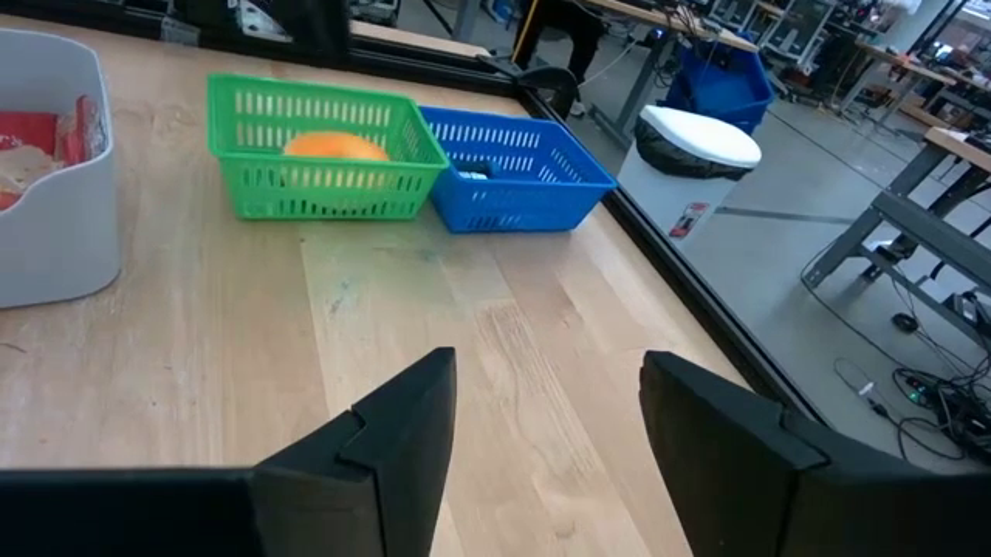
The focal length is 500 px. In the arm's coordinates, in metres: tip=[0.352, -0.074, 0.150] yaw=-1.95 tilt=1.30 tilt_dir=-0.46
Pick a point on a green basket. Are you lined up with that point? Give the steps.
Green basket: at (325, 187)
Going straight down, the gripper lands: below the image
Error right in the image: about -0.104 m
Error up in the image: about 0.237 m
Image right, in the arm's axes = (cos(yaw), sin(yaw)) = (cos(-1.95), sin(-1.95)) = (-0.370, -0.929)
Image up, in the arm's axes = (-sin(yaw), cos(yaw)) = (0.929, -0.370)
Move = error right * image right + error up * image up = -0.104 * (-0.370, -0.929) + 0.237 * (0.929, -0.370) = (0.259, 0.009) m
Target = tip + move = (0.352, -0.074) + (0.259, 0.009) = (0.611, -0.065) m
Length of the move = sqrt(0.259^2 + 0.009^2) = 0.259 m
Lined up (within 0.02 m)? 0.259 >= 0.02, so no
